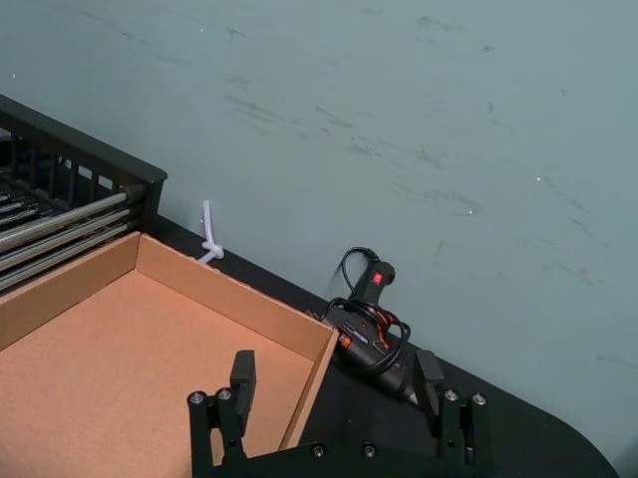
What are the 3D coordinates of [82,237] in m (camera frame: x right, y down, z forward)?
(-0.186, -0.006, 0.303)

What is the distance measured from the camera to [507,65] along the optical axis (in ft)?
1.047

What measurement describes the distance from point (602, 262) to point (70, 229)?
0.440 meters

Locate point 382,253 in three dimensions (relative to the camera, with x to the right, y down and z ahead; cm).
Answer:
(6.3, 0.9, 41.0)

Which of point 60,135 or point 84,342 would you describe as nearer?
point 84,342

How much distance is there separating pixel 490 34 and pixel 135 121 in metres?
0.376

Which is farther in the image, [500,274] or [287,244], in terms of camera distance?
[287,244]

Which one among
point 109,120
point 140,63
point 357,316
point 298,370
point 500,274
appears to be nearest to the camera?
point 298,370

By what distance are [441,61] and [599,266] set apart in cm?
23.1

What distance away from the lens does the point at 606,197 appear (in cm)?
33.0

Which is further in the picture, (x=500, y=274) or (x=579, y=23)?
(x=500, y=274)

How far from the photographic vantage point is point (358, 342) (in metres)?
0.341

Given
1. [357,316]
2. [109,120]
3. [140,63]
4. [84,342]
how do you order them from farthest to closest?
[109,120] > [140,63] > [357,316] > [84,342]

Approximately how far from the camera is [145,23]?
0.403 m

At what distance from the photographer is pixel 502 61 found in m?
0.319

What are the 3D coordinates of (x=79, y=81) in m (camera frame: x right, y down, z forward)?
(-0.282, -0.191, 0.452)

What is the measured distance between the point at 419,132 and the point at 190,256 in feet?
0.863

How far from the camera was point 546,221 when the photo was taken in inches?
13.81

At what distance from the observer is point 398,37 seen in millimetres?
336

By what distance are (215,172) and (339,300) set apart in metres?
0.199

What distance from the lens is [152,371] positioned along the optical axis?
0.911 feet

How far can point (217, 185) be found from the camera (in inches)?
17.32

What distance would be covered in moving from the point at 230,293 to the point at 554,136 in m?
0.306
